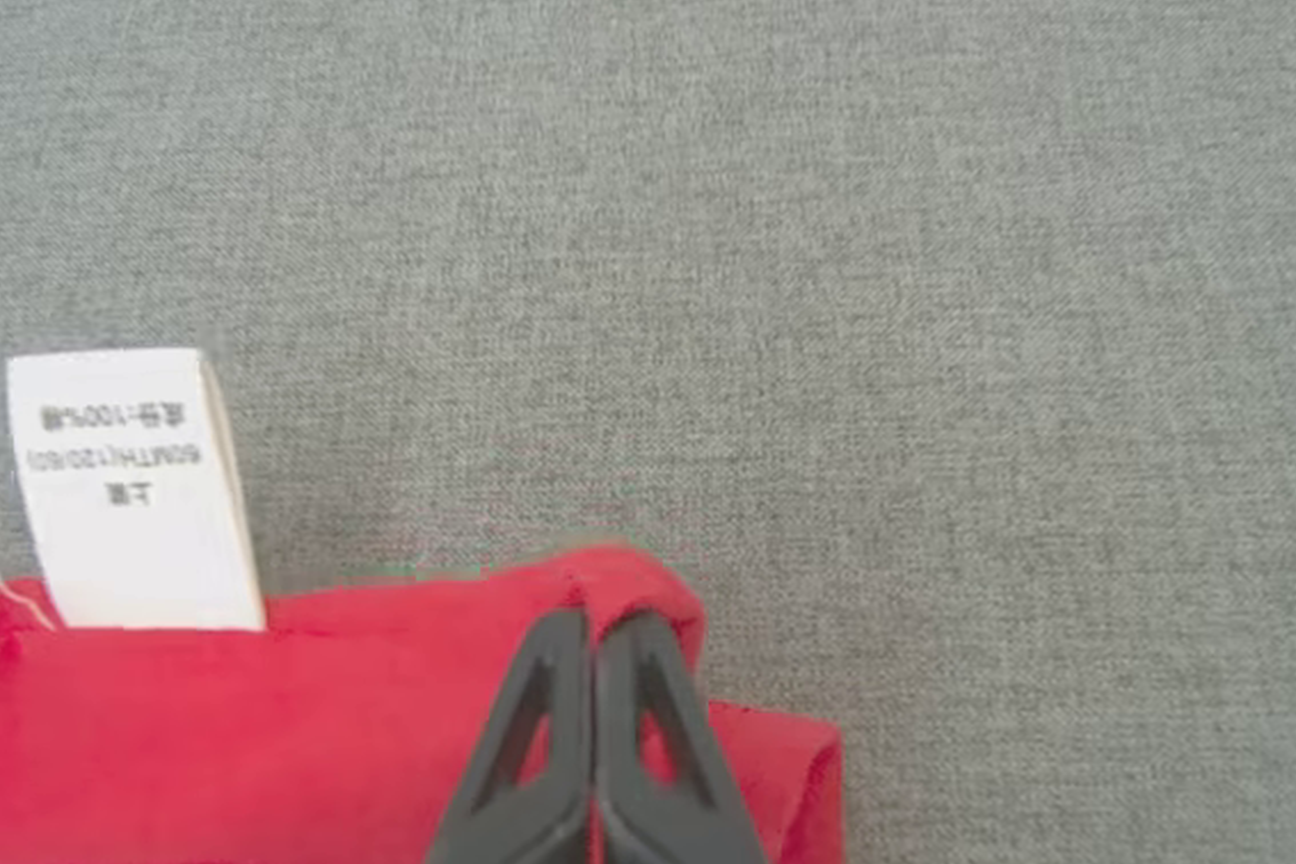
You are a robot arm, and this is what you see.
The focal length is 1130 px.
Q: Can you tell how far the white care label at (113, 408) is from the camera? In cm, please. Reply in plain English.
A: Somewhere near 11.8 cm.
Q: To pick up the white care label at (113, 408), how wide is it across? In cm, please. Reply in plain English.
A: It measures about 2.4 cm.
